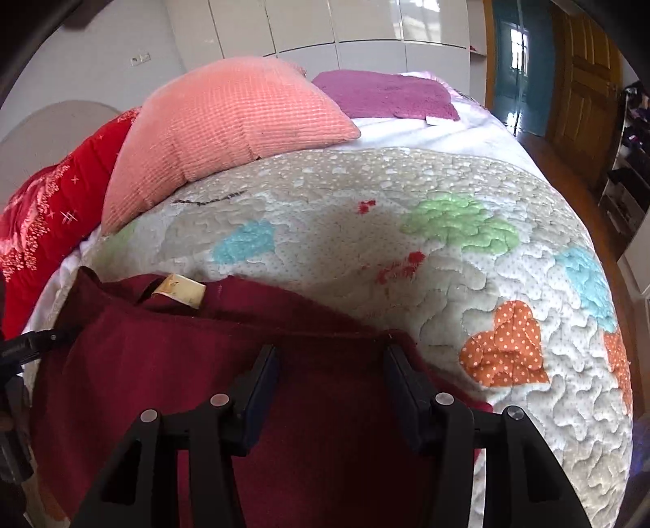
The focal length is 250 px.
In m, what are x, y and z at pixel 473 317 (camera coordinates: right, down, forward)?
(0.080, 0.018, 0.119)

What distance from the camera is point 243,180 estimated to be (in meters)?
0.268

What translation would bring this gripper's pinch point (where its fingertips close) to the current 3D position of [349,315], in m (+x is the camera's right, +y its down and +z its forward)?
(0.011, -0.020, 0.005)

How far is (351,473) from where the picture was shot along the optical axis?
8.0 cm

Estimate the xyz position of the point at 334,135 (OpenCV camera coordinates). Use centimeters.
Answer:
(0.9, -19.0, 27.5)

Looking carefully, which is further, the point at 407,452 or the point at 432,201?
the point at 432,201

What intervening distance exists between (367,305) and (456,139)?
0.300 m

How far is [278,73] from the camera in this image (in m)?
0.258

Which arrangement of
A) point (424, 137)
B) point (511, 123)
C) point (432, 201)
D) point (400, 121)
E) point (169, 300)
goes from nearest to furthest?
point (169, 300), point (432, 201), point (424, 137), point (400, 121), point (511, 123)

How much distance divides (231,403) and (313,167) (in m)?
0.255

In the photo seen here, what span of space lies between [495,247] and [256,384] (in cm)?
16.6

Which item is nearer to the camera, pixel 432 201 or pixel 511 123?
pixel 432 201

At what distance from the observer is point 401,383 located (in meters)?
0.084

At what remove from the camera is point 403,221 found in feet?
0.581

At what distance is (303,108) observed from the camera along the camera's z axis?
25.1 centimetres

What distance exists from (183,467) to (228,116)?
343 mm

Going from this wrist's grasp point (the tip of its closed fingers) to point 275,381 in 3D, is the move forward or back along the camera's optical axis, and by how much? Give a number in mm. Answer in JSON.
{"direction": "back", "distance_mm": 26}

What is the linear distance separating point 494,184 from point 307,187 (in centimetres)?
19.0

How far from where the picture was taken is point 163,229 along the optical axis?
243 millimetres

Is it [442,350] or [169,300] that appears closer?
[442,350]

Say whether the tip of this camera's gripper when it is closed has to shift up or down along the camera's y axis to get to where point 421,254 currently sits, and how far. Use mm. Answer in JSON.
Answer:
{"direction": "up", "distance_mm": 56}

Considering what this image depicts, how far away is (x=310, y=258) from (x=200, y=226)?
5.38 inches

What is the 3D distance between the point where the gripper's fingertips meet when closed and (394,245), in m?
0.084

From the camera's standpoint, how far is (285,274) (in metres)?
0.168

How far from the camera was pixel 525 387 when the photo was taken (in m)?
0.091

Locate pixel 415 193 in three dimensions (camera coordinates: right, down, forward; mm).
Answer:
(78, -81, 199)

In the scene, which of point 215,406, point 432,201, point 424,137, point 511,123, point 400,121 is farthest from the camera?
point 511,123
